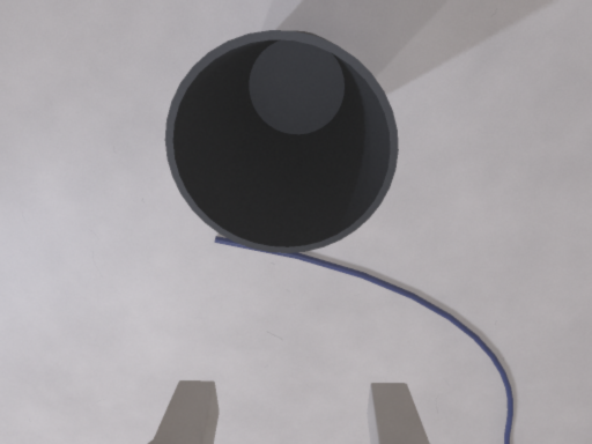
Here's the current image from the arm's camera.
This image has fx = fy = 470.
If you measured straight from the cup at (281,141) to pixel (482,290) with a ruler, what would you get, in centimetres? 18.4 cm.
whats closer to the camera the cup at (281,141) or pixel (315,304) The cup at (281,141).
What depth would a depth sensor at the camera report for pixel (202,170), in centimetres? 20.3 cm.
